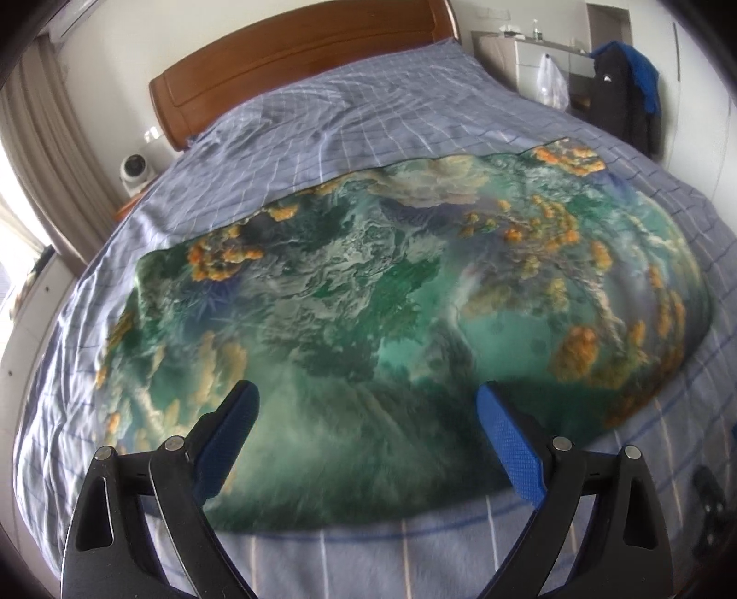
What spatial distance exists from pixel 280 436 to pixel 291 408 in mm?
15

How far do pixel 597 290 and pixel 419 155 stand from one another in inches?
15.54

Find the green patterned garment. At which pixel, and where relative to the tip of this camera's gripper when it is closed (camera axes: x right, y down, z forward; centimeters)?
(406, 295), offset (2.1, -4.1, 2.1)

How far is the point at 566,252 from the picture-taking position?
0.495ft

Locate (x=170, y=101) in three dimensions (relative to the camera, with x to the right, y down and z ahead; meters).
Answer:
(-1.211, -1.269, 1.084)

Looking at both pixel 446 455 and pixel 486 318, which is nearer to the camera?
pixel 446 455

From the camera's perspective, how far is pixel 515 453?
73mm

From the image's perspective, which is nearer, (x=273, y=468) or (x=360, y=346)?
(x=273, y=468)

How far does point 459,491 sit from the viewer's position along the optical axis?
9.5cm

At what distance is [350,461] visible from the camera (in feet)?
0.356

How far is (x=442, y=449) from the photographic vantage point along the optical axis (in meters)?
0.104

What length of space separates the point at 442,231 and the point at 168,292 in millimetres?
242

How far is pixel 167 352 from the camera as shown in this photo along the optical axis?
0.173 meters

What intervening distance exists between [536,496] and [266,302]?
174 millimetres

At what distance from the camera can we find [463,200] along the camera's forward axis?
0.208 m

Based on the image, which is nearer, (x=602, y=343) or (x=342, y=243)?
(x=602, y=343)

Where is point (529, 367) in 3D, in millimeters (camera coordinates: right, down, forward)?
(72, 26, 111)

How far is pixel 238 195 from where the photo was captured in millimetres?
480
